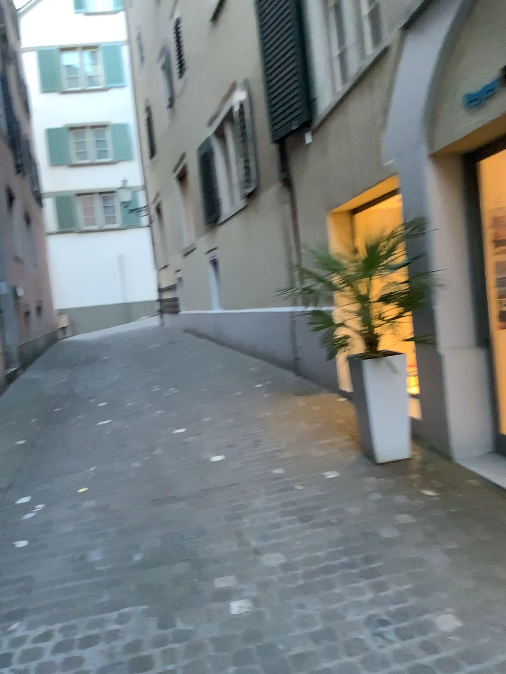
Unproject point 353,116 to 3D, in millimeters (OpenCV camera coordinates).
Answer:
(785, -1659, 4352)

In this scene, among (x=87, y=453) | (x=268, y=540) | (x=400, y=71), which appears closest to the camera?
(x=268, y=540)

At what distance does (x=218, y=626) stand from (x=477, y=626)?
961mm

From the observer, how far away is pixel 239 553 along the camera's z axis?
2.74 metres

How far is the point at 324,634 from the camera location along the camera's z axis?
208 centimetres

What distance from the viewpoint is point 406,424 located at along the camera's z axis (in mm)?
3750

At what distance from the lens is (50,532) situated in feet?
10.4

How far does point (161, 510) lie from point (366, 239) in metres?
2.27

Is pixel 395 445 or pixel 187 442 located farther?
pixel 187 442

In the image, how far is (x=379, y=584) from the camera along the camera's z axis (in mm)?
2359

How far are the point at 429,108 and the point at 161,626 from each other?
3.17 metres

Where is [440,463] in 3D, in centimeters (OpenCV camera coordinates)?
(120, 86, 359)

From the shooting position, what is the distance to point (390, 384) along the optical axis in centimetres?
367

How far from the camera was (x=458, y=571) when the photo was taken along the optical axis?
2.40 metres

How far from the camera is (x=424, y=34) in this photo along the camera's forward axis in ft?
11.0

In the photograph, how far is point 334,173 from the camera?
4.72m

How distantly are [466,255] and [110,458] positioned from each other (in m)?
2.99

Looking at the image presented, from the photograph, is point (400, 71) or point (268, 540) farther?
point (400, 71)

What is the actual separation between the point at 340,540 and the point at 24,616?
1.47 metres

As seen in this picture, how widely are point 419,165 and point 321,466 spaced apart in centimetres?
209

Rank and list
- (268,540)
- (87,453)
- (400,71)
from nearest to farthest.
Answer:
(268,540) → (400,71) → (87,453)

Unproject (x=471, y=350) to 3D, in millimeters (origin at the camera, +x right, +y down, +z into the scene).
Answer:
(1451, 136, 3703)

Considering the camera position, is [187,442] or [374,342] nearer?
[374,342]
